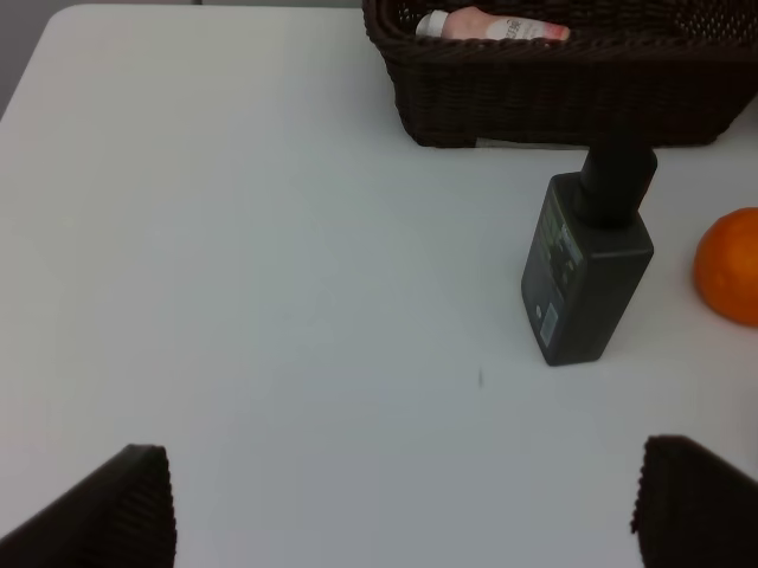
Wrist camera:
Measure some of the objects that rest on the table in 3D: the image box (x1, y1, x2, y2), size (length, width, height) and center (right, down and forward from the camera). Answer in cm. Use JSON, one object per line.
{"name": "black rectangular bottle", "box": [521, 135, 657, 366], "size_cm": [5.8, 3.5, 14.3], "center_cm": [11.1, -1.4, 39.5]}

